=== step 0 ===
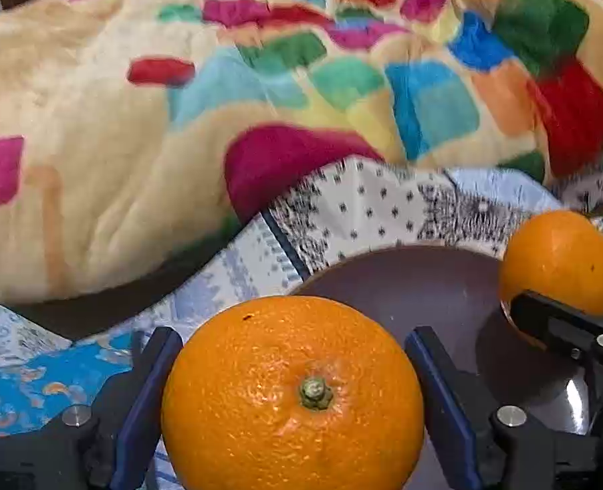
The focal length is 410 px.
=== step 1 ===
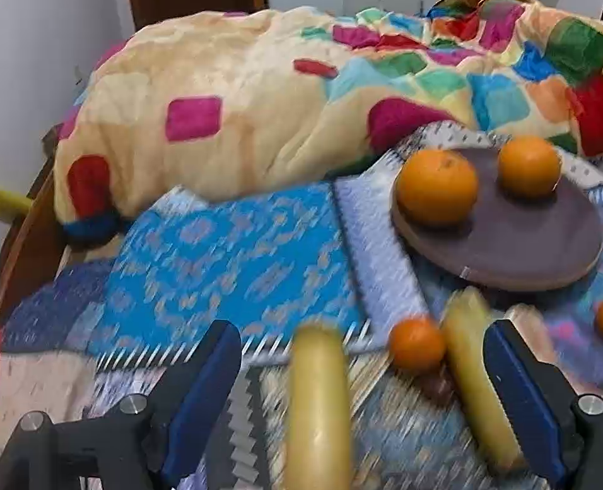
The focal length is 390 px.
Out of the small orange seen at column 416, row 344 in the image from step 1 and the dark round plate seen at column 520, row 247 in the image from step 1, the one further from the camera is the dark round plate.
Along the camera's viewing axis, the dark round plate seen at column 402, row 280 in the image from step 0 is 8.8 in out.
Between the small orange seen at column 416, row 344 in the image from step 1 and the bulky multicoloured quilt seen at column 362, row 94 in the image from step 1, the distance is 16.0 in.
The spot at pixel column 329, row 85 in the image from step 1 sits 23.8 in from the camera.
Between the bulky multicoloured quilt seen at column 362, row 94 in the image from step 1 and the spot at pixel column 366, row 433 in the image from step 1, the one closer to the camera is the spot at pixel column 366, row 433 in the image from step 1.
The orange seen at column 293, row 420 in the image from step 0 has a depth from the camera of 3.1 in.
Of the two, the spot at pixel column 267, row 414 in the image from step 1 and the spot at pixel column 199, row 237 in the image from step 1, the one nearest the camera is the spot at pixel column 267, row 414 in the image from step 1.
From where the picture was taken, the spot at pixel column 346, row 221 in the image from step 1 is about 13.5 in away.
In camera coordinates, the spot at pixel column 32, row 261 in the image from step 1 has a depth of 20.1 in.
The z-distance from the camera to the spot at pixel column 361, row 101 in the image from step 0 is 16.8 in.
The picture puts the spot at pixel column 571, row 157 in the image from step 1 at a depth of 14.8 in.
